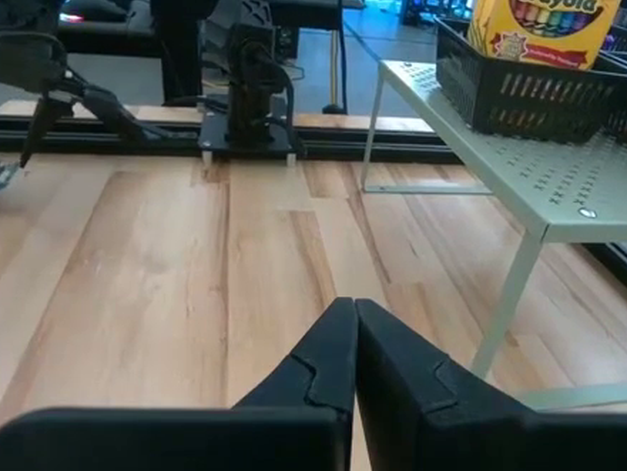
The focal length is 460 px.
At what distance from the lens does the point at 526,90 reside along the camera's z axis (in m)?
0.301

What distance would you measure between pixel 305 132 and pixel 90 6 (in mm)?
582

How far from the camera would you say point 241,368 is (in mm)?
325

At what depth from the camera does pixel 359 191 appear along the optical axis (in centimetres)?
56.5

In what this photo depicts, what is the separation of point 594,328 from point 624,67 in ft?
0.707

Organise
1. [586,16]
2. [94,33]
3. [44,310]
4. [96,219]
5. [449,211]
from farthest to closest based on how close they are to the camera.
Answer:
[94,33] > [449,211] > [96,219] > [44,310] > [586,16]

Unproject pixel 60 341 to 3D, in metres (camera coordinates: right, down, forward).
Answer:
(-0.181, 0.076, 0.329)

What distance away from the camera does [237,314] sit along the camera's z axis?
1.211ft

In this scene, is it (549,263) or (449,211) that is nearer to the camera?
(549,263)

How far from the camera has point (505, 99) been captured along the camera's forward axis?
306 mm

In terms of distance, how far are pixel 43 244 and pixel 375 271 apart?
0.306 metres

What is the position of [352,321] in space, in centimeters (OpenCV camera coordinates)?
(0.8, 1.7, 9.0)

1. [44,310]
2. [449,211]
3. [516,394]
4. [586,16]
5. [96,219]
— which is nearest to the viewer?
[586,16]

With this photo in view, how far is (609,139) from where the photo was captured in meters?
0.345

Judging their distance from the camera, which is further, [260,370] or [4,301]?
[4,301]

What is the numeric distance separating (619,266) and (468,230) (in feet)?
0.497

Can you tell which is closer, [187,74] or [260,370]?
[260,370]

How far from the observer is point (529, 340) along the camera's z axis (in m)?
0.377

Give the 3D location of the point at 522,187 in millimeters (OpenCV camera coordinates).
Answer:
(120, -27, 263)

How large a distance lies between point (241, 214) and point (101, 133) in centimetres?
24.4

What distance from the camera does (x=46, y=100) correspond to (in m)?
0.442

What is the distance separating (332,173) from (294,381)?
544mm

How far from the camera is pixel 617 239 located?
24.1 centimetres
